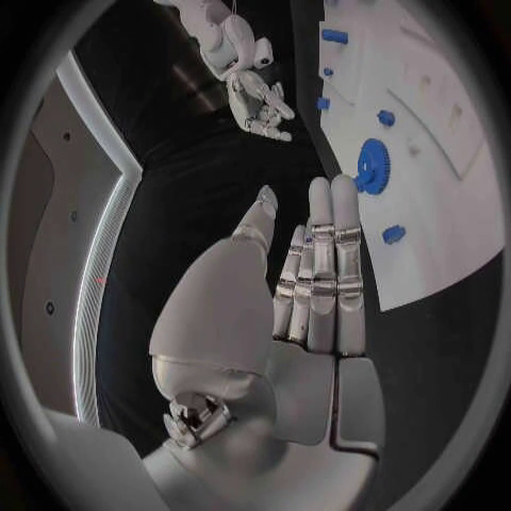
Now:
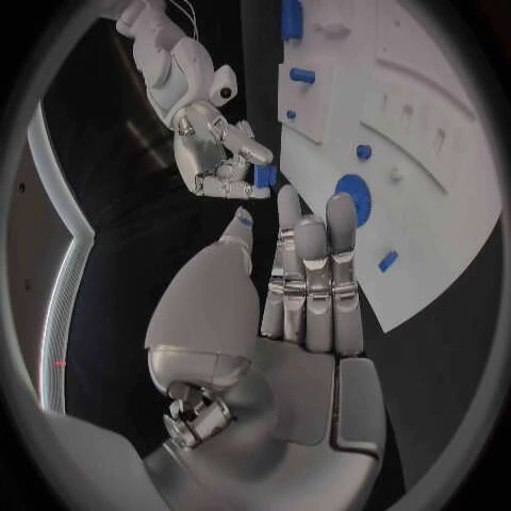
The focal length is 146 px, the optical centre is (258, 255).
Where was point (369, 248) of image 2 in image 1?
[382, 218]
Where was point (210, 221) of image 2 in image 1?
[253, 166]
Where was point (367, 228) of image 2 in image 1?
[383, 197]
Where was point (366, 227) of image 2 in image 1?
[382, 196]
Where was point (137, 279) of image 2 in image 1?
[180, 211]
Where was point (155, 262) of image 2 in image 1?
[198, 197]
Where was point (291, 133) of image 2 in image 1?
[329, 90]
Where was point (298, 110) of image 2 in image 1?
[335, 68]
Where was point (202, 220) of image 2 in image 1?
[246, 164]
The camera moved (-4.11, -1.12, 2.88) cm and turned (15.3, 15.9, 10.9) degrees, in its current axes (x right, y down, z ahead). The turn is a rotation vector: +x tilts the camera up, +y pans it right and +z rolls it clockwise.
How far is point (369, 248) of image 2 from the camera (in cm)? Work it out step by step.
In image 1: (382, 218)
Lens distortion: too large to triangulate
Depth ≈ 16.0 cm
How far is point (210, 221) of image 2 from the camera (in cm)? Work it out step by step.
In image 1: (253, 166)
Lens distortion: too large to triangulate
Depth ≈ 93.7 cm
